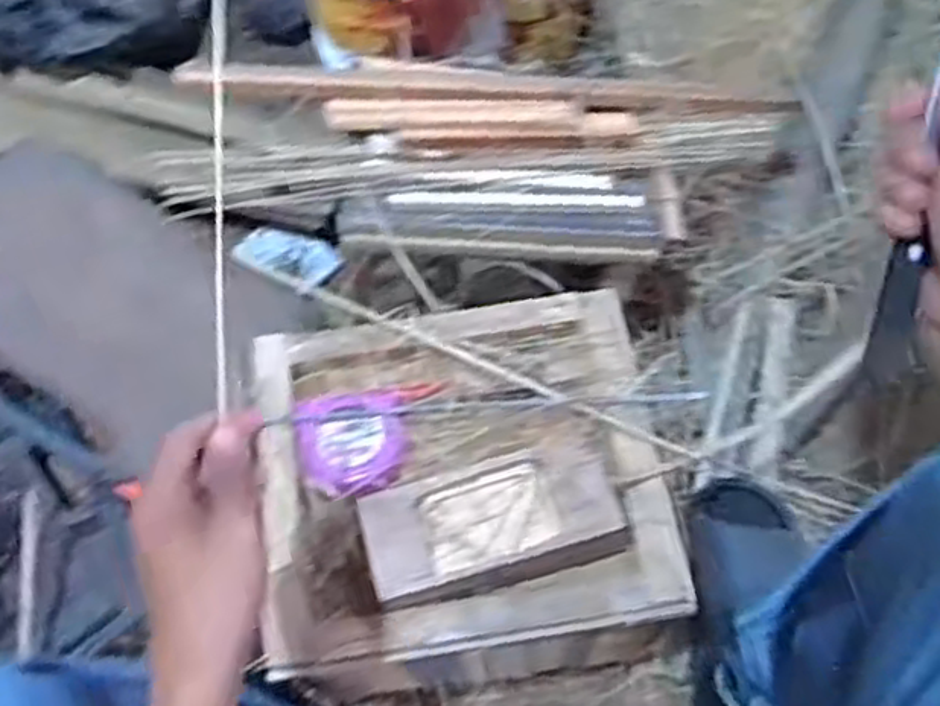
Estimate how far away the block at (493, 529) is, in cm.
66.7
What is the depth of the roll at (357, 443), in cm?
72.1
